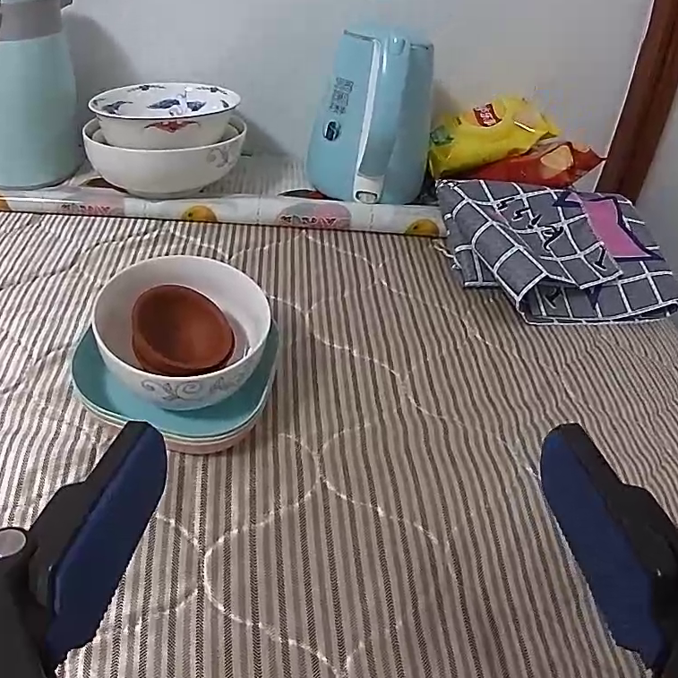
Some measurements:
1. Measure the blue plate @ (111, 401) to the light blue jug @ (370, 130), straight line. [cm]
35.4 cm.
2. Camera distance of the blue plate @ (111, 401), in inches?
13.0 in.
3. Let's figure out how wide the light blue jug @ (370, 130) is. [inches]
5.0 in.
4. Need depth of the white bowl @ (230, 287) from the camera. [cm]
39.4 cm.
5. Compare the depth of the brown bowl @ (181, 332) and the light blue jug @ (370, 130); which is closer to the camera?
The brown bowl.
